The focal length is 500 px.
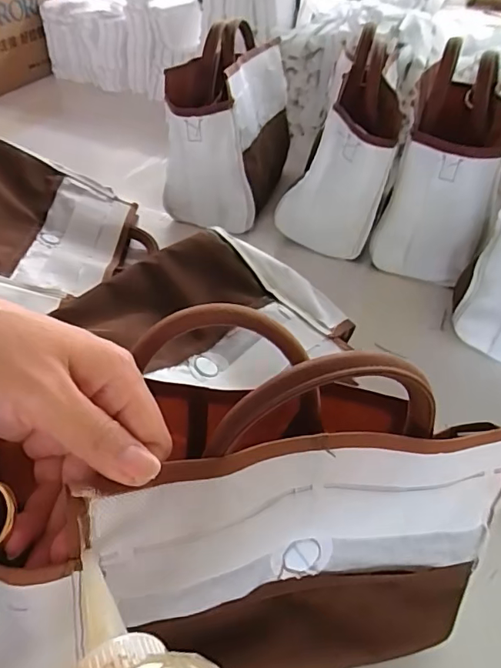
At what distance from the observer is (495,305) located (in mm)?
503

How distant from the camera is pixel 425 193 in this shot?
1.792 feet

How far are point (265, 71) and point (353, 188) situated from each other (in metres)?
0.254

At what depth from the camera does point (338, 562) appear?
10.96 inches

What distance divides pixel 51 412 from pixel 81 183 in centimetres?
52.8

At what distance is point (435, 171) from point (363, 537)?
0.403 m

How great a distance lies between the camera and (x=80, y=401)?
0.198 meters

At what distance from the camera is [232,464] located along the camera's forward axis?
0.218 meters

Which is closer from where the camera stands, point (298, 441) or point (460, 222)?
point (298, 441)

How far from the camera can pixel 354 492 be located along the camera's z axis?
0.842 feet

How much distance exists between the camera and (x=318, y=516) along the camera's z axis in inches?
10.24

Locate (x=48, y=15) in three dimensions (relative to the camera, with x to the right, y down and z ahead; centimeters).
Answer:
(-41.2, -65.1, 101.0)

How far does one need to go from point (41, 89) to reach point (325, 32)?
0.639 m

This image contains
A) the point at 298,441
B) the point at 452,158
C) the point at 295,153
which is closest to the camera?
the point at 298,441

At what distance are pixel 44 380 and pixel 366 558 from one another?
0.201 meters

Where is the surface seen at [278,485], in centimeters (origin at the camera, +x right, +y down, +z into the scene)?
(1.4, 7.2, 23.9)

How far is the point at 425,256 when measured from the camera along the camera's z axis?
1.964ft

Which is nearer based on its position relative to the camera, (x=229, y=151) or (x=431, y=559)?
(x=431, y=559)

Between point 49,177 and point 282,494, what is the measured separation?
54.0 centimetres

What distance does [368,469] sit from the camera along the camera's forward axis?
0.813 ft

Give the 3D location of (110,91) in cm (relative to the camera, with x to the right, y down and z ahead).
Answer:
(-30.4, -52.8, 107.6)

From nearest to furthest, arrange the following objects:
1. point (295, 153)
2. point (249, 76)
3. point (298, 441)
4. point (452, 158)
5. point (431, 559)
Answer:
point (298, 441) < point (431, 559) < point (452, 158) < point (249, 76) < point (295, 153)

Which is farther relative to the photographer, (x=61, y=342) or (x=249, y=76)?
(x=249, y=76)
